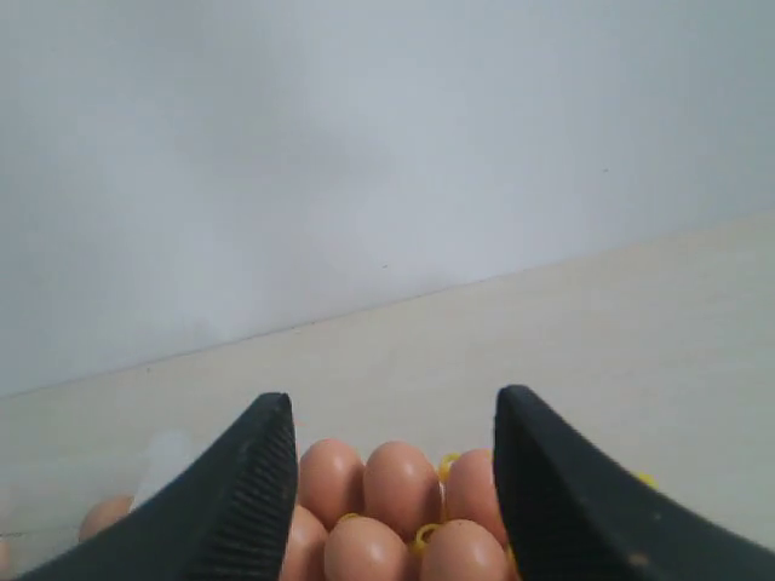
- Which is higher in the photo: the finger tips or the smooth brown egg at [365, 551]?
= the finger tips
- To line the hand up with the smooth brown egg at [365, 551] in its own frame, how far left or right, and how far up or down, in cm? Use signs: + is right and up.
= (-1.0, -14.9)
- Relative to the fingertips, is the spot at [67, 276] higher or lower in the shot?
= higher
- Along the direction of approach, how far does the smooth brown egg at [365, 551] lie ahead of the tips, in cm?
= 11.7
